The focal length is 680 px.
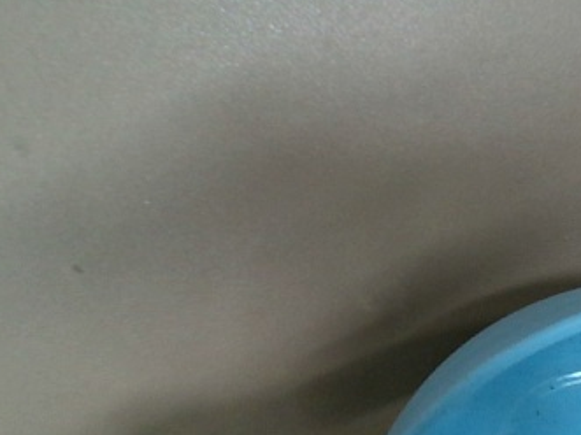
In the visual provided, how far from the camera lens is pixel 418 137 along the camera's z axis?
163 mm

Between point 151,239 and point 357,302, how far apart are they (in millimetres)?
53

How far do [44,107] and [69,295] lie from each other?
0.05 meters

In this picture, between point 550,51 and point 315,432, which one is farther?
point 315,432

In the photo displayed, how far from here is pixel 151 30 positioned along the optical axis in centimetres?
16.4

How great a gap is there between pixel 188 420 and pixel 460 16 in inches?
4.89

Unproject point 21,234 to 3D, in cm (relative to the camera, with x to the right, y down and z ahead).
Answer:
(-6.5, 0.4, 17.9)

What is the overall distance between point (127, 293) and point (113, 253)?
11mm

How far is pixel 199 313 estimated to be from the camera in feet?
0.59

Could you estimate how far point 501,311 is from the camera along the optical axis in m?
0.17

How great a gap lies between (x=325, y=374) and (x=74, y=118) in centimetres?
8.8

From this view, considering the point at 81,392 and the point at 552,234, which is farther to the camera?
the point at 81,392

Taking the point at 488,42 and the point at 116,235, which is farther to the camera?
the point at 116,235

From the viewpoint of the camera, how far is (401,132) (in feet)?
0.54

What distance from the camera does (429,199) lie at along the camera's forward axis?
0.17m

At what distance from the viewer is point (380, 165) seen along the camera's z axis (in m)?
0.17

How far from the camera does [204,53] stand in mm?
164

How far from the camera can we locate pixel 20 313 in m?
0.18

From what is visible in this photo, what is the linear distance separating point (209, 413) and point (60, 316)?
4.5cm

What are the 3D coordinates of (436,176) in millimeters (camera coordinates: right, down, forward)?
(36, -10, 164)

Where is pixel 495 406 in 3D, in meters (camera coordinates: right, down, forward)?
(0.049, 0.045, 0.156)
